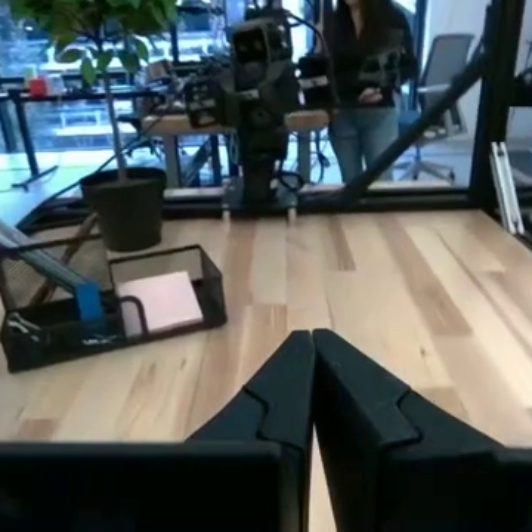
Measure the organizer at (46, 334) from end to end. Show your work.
Real size ≈ 20.7 cm
Opposite edges: (4, 312), (221, 274)
Size in the image = √((221 − 4)² + (312 − 274)²) = 220 px
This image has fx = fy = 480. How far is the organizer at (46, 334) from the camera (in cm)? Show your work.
Depth = focal length × real size ÷ size in the image = 480 × 20.7 ÷ 220 = 45.2 cm
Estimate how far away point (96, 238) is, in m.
0.478
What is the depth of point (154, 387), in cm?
40.0
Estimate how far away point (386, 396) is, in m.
0.072
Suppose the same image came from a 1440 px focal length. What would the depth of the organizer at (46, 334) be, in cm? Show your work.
Depth = focal length × real size ÷ size in the image = 1440 × 20.7 ÷ 220 = 135.5 cm
